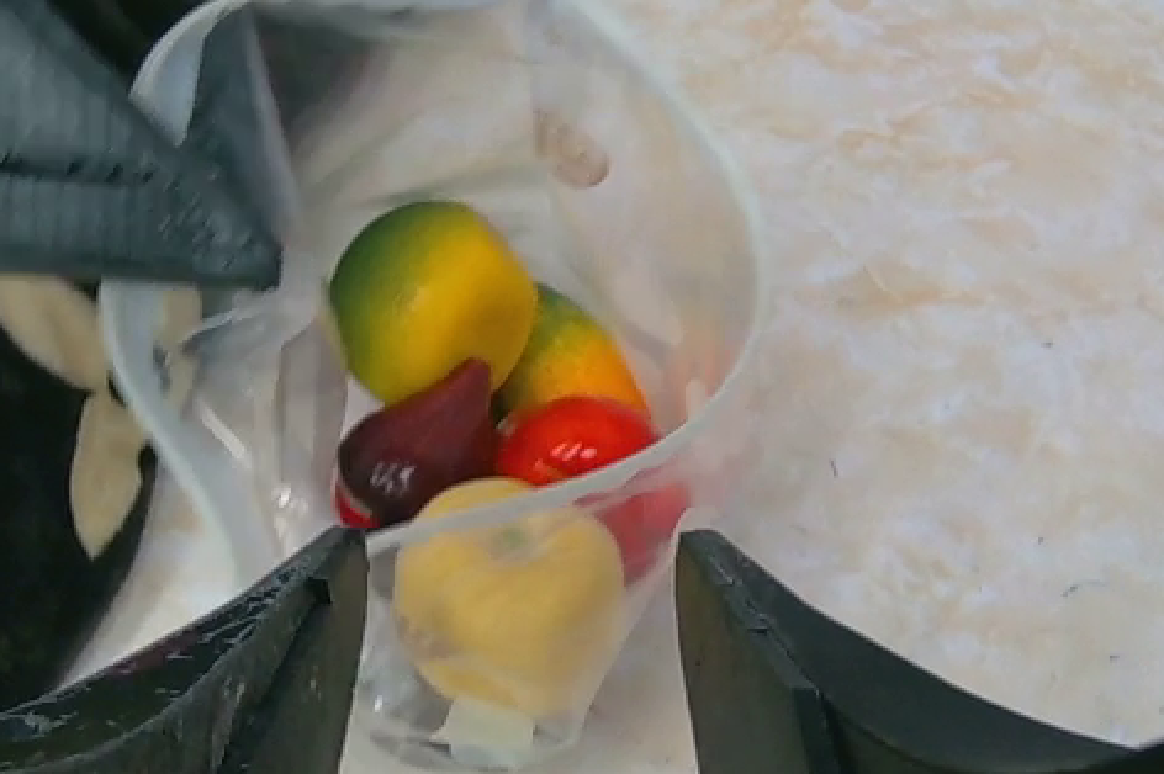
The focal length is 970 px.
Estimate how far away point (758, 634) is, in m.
0.101
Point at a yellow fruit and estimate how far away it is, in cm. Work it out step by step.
Pixel: (430, 292)
Edge pixels: (420, 202), (444, 375)
Apparent size = √((444 - 420)² + (375 - 202)²) = 175 px
Real size ≈ 5.7 cm
Distance = focal length · real size / apparent size = 970 · 5.7 / 175 = 31.6 cm
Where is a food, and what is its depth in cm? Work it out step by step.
Pixel: (425, 444)
Edge pixels: (336, 497), (490, 409)
Apparent size = √((490 - 336)² + (497 - 409)²) = 177 px
Real size ≈ 5.5 cm
Distance = focal length · real size / apparent size = 970 · 5.5 / 177 = 30.1 cm
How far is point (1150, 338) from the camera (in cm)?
40.9
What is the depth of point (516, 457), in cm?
30.3
